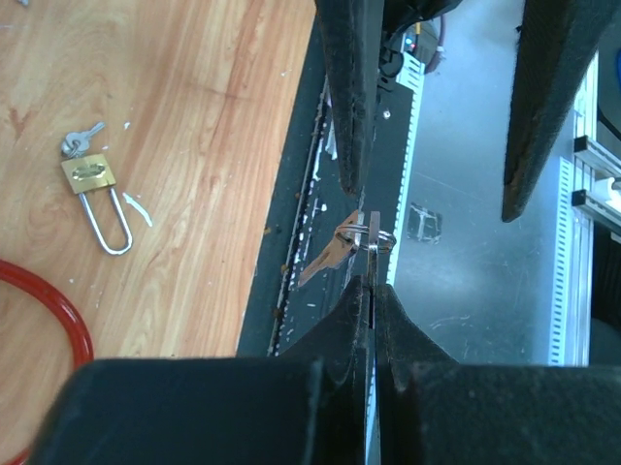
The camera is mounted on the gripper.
1. Along the tool's pointing axis, how far past the tip is the small key located at <79, 139>?
179 millimeters.
2. Work out how far left or right the small key located at <79, 139> is from the claw.
Left 232 millimeters.
